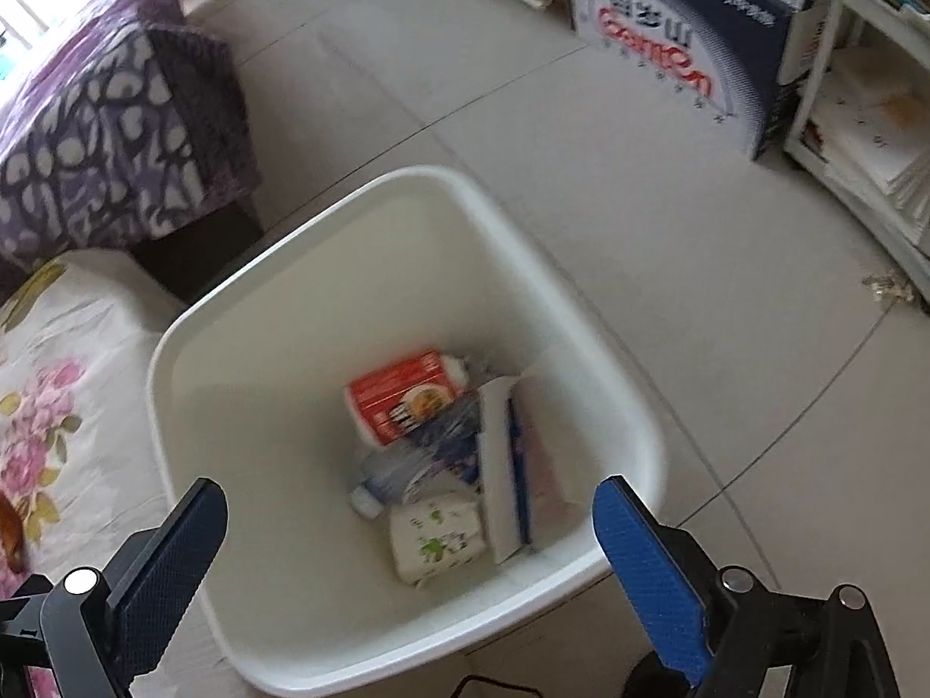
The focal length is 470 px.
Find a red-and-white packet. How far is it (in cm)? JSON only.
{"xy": [405, 393], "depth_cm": 38.5}
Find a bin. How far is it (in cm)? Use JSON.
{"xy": [291, 332], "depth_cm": 30.4}
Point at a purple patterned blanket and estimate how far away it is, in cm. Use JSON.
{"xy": [71, 142], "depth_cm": 35.7}
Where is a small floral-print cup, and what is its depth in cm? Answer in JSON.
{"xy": [439, 537], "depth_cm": 38.9}
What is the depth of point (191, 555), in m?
0.088
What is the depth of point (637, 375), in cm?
42.6
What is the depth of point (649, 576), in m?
0.077
